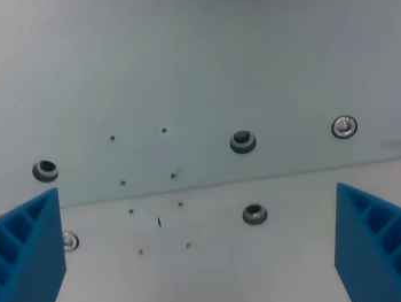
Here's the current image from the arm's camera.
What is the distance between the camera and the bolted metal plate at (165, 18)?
Close to 0.448 meters.

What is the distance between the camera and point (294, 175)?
Close to 0.503 meters.

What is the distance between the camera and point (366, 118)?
Close to 0.484 meters.

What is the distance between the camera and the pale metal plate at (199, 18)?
Close to 0.448 meters.

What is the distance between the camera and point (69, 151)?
Close to 0.488 meters.

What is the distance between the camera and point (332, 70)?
Close to 0.467 meters.

